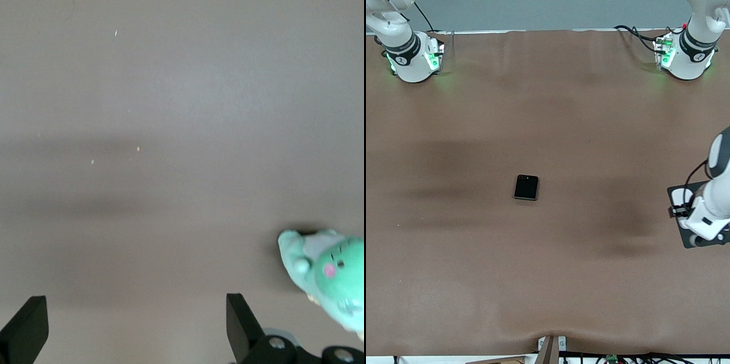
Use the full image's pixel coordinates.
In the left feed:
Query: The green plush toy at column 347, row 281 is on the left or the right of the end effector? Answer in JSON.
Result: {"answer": "right"}
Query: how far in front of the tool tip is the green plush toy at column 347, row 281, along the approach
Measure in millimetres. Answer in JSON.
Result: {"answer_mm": 205}
